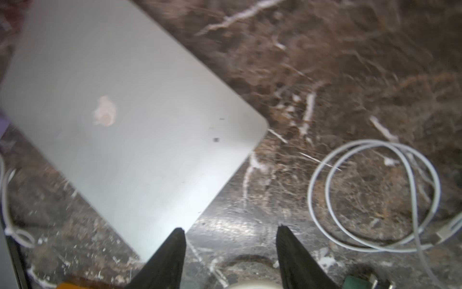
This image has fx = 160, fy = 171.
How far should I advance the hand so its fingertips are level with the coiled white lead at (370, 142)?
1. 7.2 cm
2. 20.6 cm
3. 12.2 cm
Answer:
1
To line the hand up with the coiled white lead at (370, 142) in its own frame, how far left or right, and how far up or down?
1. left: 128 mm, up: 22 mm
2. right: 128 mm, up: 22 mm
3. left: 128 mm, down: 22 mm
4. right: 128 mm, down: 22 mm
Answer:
2
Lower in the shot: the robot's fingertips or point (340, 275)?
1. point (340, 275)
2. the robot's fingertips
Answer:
1
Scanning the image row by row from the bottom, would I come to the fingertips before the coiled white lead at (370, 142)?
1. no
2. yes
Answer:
2
